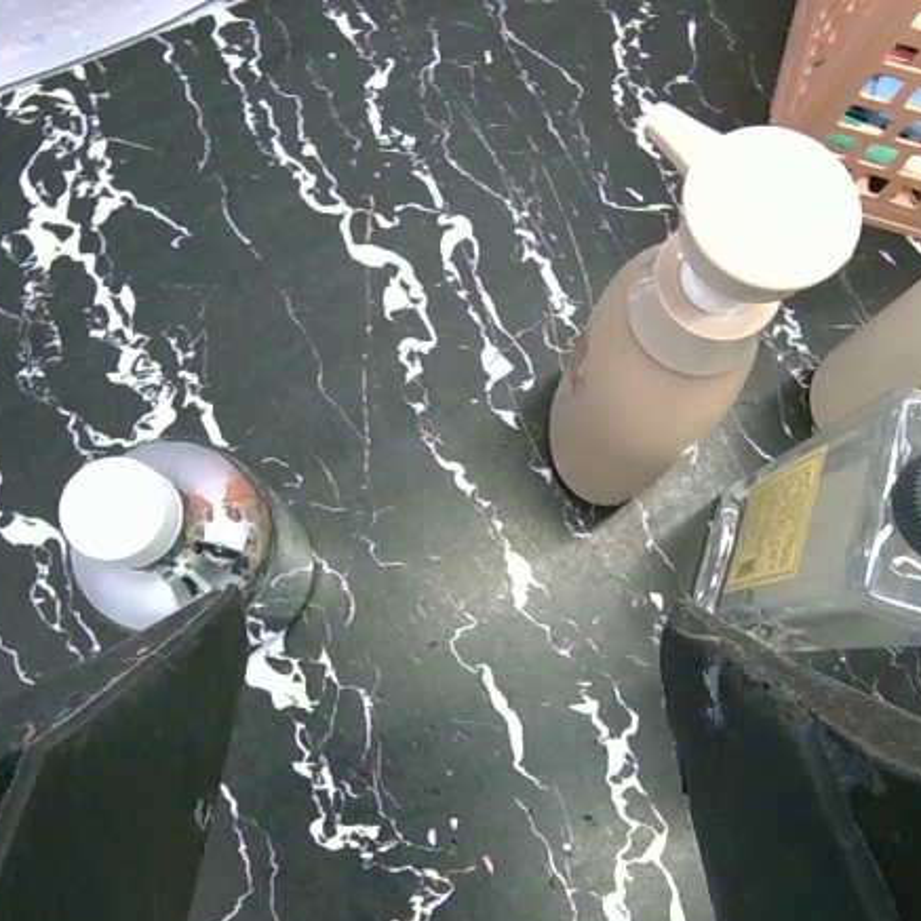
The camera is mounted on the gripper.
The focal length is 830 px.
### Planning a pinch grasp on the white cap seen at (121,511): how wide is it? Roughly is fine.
Roughly 3 cm

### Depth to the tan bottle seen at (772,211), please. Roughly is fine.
Roughly 22 cm

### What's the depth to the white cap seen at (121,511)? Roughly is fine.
Roughly 24 cm

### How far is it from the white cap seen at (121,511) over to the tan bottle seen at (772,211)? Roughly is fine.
Roughly 20 cm

